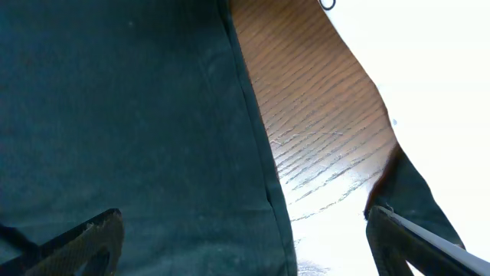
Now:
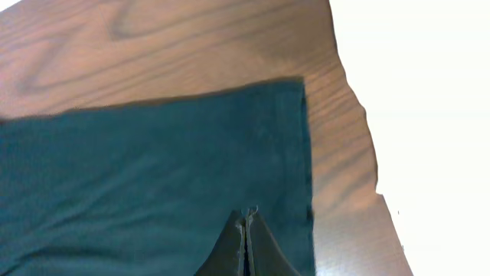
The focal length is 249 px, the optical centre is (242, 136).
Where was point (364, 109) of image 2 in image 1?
out of view
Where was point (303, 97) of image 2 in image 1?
out of view
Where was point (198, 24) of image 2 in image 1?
out of view
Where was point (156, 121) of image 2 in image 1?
out of view
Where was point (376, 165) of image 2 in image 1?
out of view
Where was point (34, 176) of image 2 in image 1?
out of view
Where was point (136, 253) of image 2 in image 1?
[21, 143]
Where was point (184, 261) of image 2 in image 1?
[72, 132]
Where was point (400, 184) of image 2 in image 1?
out of view
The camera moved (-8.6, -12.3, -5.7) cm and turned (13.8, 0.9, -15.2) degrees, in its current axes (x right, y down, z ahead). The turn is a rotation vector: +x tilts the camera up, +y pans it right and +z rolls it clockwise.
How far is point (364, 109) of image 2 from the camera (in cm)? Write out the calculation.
Match in image 1: out of view, so can't triangulate
Depth ≈ 22.4 cm
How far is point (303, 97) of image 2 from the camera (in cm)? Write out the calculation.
Match in image 1: out of view, so can't triangulate
Depth ≈ 23.5 cm
